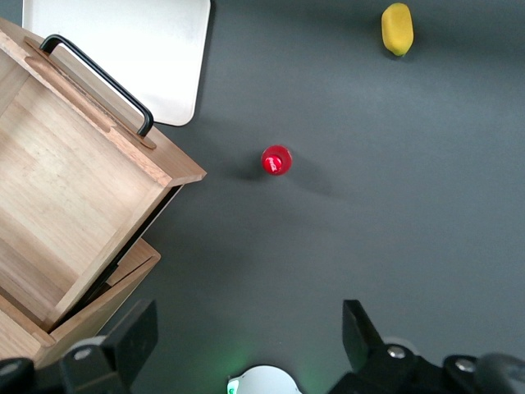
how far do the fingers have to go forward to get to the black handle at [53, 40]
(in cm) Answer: 25.4
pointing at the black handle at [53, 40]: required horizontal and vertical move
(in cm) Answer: left 25.0, up 21.3
